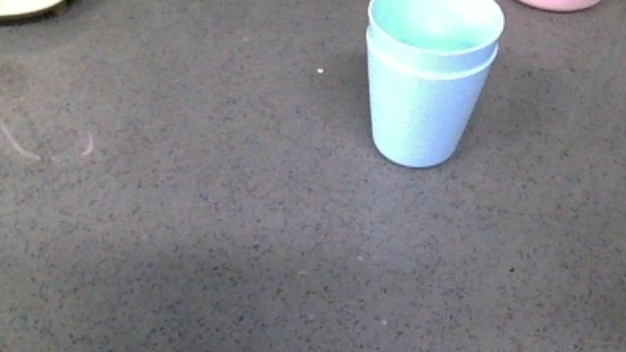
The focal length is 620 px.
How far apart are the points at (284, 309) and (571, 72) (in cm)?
31.0
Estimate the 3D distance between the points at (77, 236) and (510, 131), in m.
0.301
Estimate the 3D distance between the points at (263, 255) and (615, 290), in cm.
20.7
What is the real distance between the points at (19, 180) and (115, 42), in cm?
15.4
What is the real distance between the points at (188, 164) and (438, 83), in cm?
17.2
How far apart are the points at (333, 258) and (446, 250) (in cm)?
6.9
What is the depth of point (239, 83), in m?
0.468
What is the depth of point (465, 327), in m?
0.346
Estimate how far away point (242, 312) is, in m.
0.346
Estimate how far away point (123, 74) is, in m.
0.478
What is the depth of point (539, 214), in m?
0.399
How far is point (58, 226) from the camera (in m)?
0.383
